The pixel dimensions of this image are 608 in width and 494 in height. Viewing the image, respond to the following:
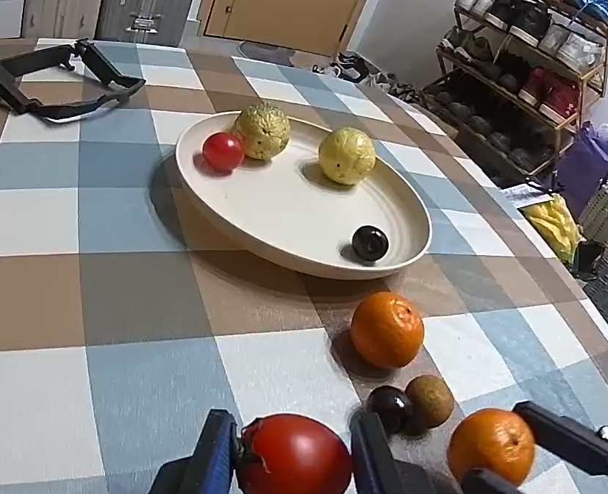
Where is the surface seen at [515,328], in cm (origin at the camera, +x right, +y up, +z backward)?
(19.4, -7.0, -37.5)

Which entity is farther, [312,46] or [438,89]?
[312,46]

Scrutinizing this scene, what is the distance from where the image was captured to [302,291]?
12.14 inches

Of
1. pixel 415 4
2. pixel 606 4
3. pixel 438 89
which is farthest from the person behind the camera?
pixel 415 4

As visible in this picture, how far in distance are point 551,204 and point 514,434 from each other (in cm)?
105.1

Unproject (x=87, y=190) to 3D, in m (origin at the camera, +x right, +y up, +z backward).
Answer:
(-0.162, 0.046, -0.311)

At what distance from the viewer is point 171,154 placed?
38.9 cm

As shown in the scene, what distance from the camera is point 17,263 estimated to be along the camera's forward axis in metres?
0.236

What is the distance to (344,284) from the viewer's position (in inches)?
13.03

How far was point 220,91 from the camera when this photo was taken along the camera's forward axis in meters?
0.541

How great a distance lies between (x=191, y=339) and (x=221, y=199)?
14.1 centimetres

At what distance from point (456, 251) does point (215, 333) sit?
27.6 centimetres

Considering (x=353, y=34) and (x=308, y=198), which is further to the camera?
(x=353, y=34)

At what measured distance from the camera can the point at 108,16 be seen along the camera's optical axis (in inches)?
68.48

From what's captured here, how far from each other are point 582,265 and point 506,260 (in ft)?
2.734

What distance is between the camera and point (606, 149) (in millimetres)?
1414

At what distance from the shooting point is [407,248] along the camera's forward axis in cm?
37.8

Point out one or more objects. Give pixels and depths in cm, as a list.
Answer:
- cream plate (276, 247): 28.5 cm
- shoe rack (526, 52): 181.5 cm
- red tomato (298, 463): 10.1 cm
